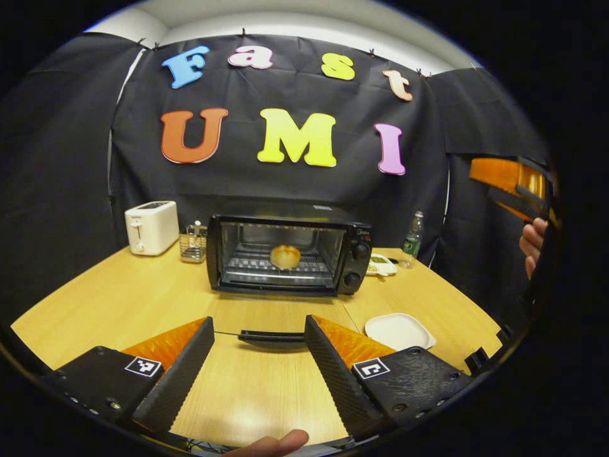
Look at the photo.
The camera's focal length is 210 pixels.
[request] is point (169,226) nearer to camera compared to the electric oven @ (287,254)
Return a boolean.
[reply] false
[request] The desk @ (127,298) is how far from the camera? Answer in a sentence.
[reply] The range from the camera to the desk @ (127,298) is 26.2 centimeters.
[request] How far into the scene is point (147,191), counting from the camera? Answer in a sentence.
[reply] Seen from the camera, point (147,191) lies at a depth of 64.7 centimeters.
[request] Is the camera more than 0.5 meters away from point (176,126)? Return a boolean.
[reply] true
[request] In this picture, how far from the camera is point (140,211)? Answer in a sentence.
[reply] The z-distance from the camera to point (140,211) is 42.1 centimeters.
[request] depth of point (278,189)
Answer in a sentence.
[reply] Point (278,189) is at a depth of 76.5 centimeters.
